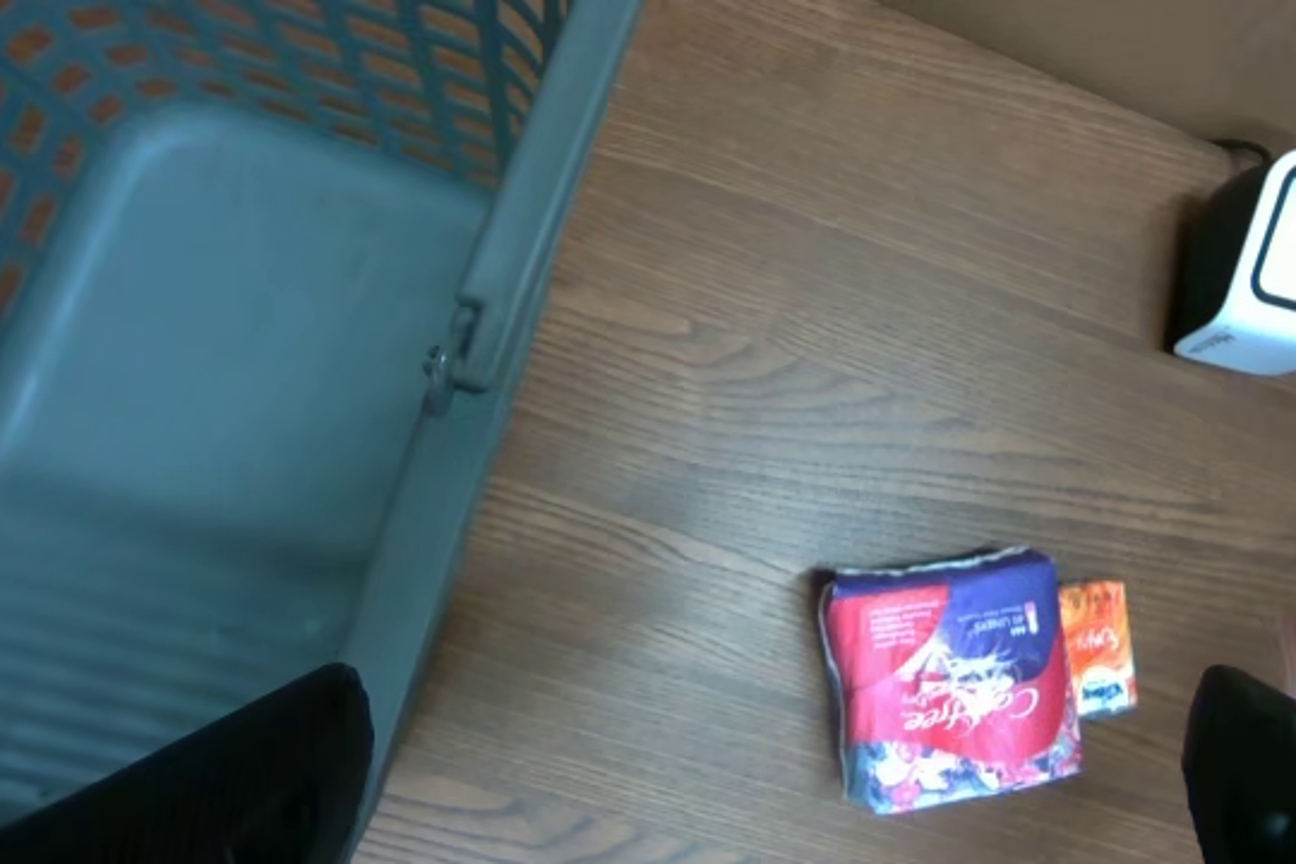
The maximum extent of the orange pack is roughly 2.9 inches.
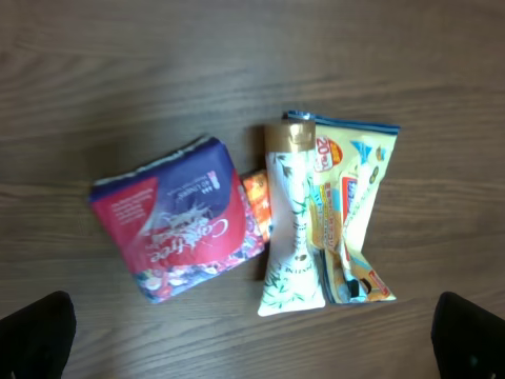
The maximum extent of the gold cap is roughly 1.8 inches.
